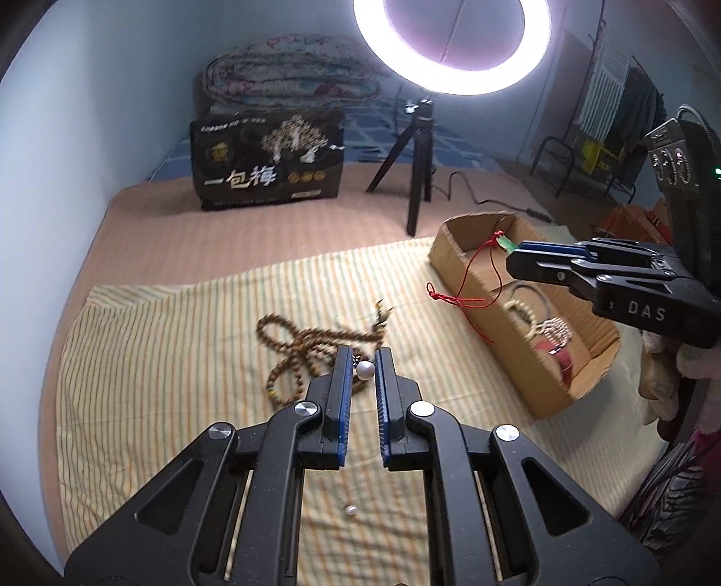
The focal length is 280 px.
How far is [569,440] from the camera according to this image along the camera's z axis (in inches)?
8.24

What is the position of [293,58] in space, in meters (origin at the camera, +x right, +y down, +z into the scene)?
(-0.248, -0.825, 0.742)

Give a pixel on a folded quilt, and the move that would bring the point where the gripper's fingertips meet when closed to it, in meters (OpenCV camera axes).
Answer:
(289, 81), offset (-0.272, -0.796, 0.682)

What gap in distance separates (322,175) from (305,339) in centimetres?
26.1

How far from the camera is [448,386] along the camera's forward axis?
0.250m

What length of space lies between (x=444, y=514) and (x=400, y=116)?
1212 millimetres

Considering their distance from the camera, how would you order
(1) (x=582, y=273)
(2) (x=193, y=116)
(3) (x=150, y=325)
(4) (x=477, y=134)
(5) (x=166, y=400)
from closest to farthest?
(1) (x=582, y=273)
(5) (x=166, y=400)
(3) (x=150, y=325)
(2) (x=193, y=116)
(4) (x=477, y=134)

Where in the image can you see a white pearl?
(365,371)

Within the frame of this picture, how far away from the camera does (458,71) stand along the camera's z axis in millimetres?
269

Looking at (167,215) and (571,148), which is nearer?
(167,215)

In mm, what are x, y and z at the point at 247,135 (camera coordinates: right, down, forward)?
(-164, -215, 333)

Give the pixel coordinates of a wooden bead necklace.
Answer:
[307, 347]

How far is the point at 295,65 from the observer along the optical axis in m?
0.768

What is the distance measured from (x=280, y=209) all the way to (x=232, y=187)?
0.279 feet

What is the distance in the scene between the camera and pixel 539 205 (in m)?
0.596

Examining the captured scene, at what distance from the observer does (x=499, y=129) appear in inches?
65.03

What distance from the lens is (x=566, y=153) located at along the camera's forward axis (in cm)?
155.0

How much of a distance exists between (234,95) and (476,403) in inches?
44.71

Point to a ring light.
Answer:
(451, 45)

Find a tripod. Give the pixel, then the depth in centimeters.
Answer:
[417,180], 38.1 centimeters

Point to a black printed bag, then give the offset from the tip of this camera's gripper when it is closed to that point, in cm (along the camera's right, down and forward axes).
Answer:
[271, 167], offset (-13.5, -21.0, 24.4)

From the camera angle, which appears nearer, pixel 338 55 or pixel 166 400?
pixel 166 400

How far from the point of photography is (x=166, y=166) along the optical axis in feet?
1.729
